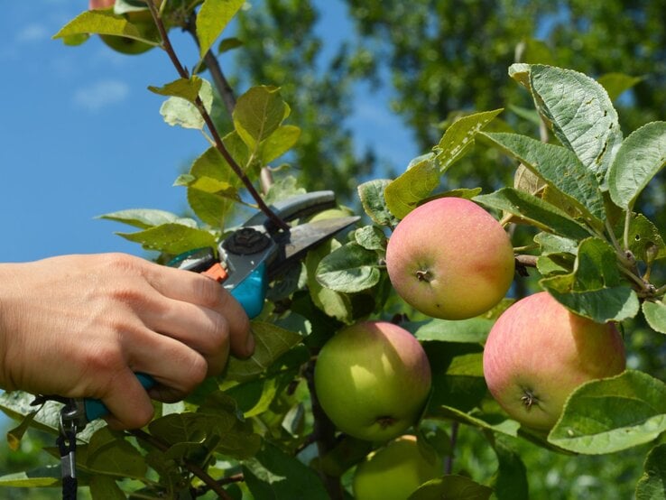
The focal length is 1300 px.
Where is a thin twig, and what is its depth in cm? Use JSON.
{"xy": [186, 464], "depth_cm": 77.4}
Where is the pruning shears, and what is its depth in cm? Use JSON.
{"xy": [245, 266], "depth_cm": 83.5}
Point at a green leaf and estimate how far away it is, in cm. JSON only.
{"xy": [556, 171], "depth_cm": 65.4}
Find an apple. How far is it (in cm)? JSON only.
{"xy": [546, 358], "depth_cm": 65.3}
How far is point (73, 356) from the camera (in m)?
0.714
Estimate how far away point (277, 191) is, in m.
0.949
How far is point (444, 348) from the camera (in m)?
0.862
